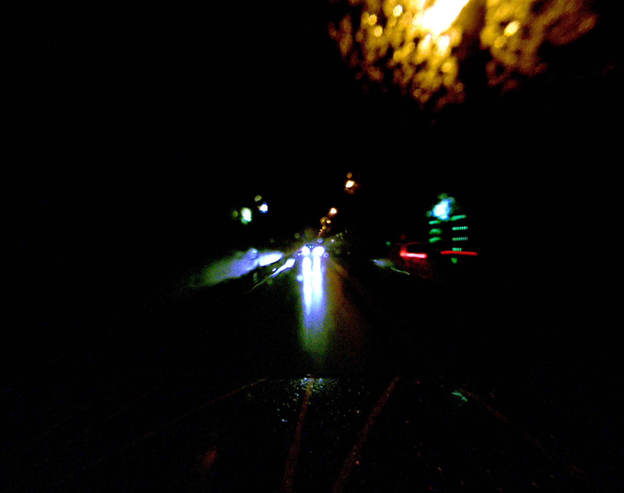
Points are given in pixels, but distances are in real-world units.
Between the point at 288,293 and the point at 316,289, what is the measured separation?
1082 mm

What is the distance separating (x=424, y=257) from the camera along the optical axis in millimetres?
6355

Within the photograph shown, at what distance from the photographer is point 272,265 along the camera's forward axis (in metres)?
19.1

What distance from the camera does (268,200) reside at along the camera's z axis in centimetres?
1665

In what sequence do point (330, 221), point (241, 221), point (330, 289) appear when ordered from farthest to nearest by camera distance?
point (330, 221) → point (241, 221) → point (330, 289)

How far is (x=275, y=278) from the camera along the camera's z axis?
12.8 m

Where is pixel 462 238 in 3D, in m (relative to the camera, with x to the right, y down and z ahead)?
(6.95, -0.37, 11.73)

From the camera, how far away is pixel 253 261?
49.6ft

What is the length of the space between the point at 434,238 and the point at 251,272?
10.5 meters

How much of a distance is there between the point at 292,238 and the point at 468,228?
103ft

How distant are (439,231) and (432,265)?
9.08m

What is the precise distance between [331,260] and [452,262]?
21142 mm

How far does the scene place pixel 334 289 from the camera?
30.9 ft

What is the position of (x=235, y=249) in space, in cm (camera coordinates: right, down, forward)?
(-358, 14, 1193)

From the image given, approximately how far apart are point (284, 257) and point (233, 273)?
59.9 feet

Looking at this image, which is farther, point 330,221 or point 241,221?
point 330,221

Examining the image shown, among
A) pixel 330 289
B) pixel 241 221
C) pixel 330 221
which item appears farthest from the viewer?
pixel 330 221

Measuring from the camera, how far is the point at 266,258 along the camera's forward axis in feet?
60.3

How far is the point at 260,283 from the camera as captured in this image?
10572mm

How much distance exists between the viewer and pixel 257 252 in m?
16.3

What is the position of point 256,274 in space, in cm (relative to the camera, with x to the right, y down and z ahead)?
(-302, 149, 1372)
